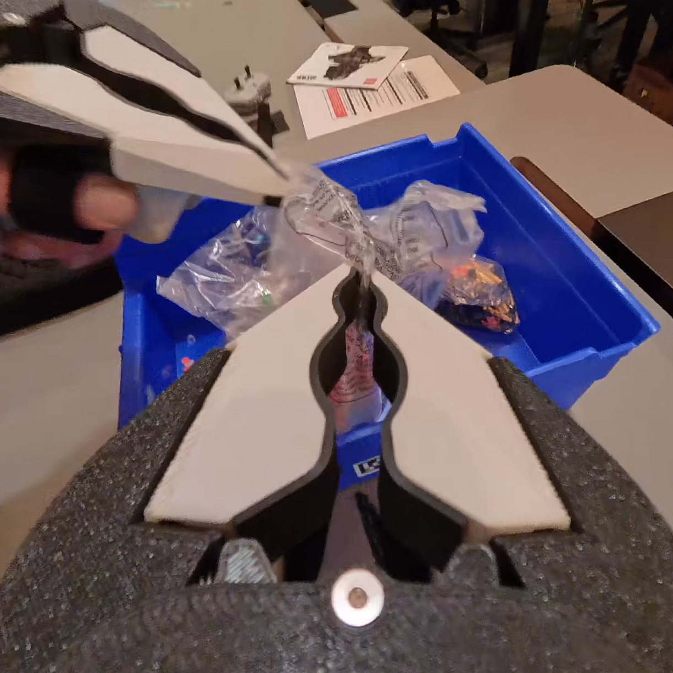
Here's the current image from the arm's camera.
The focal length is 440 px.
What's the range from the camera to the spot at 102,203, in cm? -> Somewhere near 16.2 cm.
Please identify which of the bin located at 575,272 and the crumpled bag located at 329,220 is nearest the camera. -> The crumpled bag, I think.
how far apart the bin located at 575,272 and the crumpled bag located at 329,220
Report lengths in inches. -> My estimate is 6.7 in.
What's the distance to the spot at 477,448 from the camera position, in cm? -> It's 7.4 cm away.
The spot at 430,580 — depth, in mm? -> About 251 mm.
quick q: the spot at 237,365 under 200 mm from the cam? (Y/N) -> Y.
